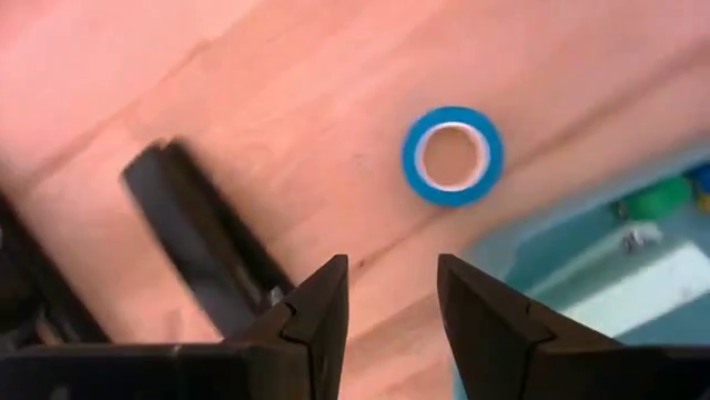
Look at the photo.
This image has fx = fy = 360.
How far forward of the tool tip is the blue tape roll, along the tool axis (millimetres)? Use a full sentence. Counting only the direction the gripper points, the blue tape roll is ahead of the jaw tips by 134 millimeters.
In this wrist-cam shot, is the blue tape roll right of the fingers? yep
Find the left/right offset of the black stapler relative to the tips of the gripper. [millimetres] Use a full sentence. To line the gripper up with the black stapler, it needs to move 110 millimeters left.
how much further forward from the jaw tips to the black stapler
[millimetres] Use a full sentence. The fingertips would draw even with the black stapler after a forward move of 108 millimeters.
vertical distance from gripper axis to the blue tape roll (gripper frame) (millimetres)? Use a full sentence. In the wrist camera image, the vertical offset of the blue tape roll from the gripper's pointing line is 5 millimeters up.
